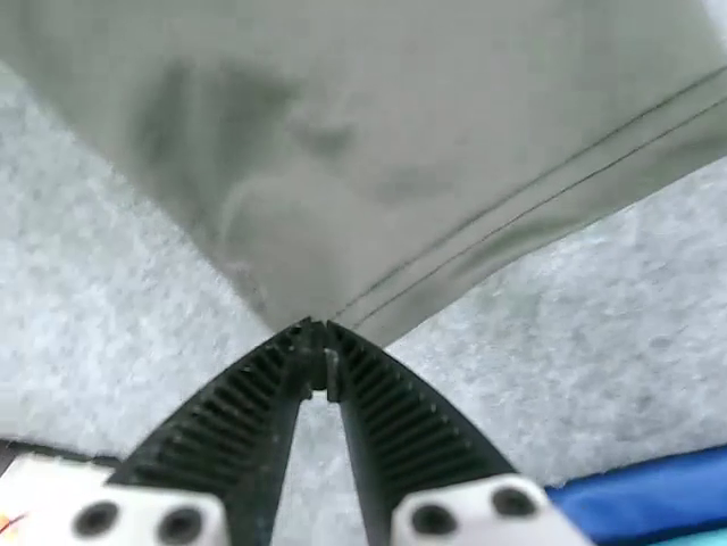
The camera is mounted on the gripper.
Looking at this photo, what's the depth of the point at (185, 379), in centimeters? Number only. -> 22.8
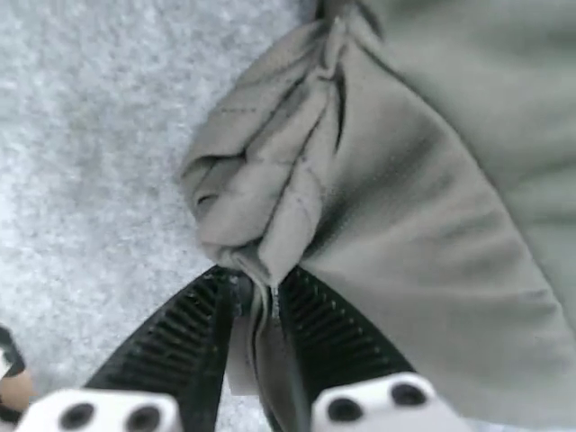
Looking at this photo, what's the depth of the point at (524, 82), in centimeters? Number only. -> 8.9
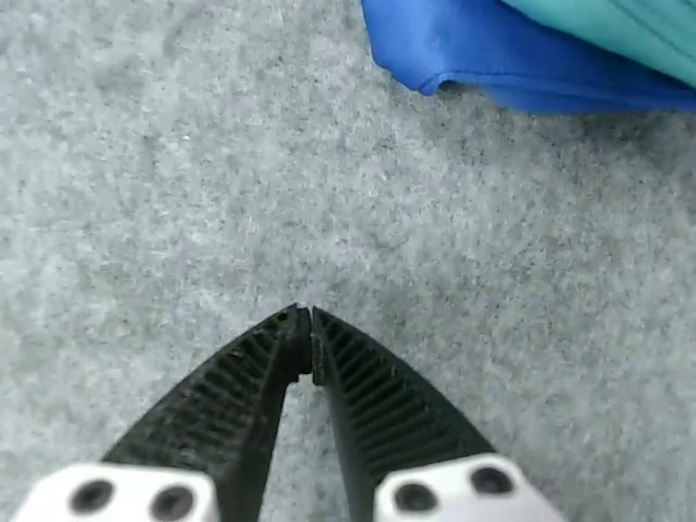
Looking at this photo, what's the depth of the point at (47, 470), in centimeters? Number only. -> 13.1
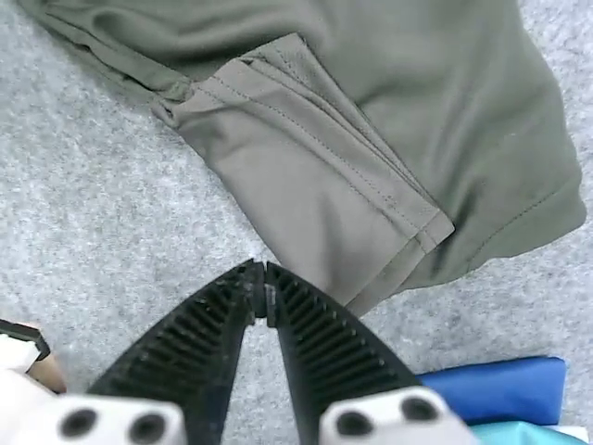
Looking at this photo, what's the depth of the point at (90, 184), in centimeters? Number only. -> 20.7
